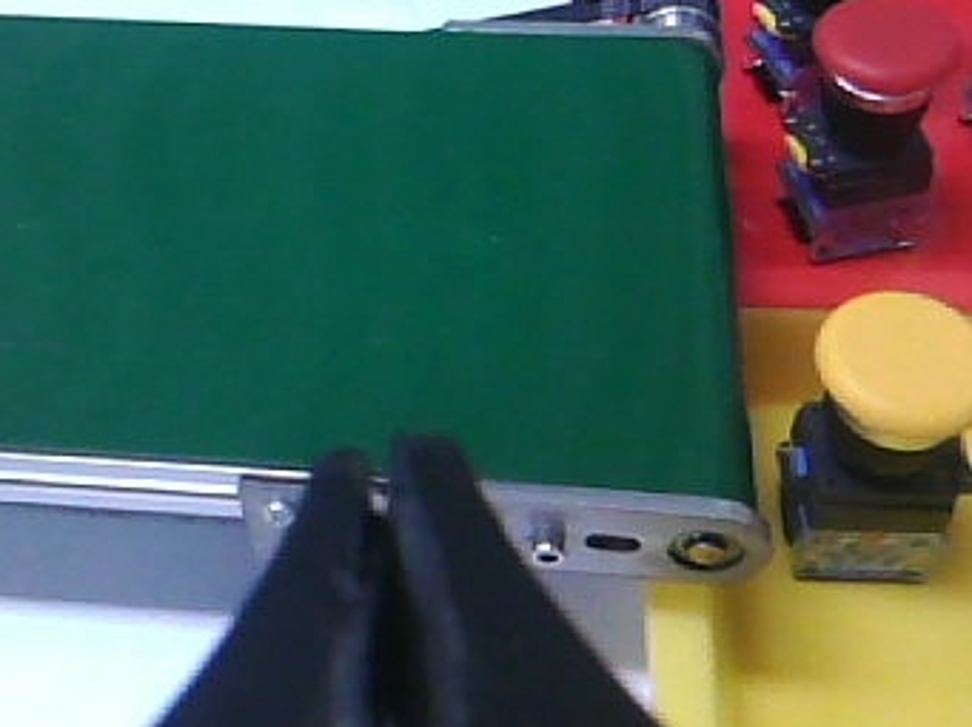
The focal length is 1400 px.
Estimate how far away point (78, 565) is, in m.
0.365
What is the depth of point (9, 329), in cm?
33.5
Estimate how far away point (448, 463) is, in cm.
10.6
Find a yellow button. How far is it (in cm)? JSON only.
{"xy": [905, 363], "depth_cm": 30.4}
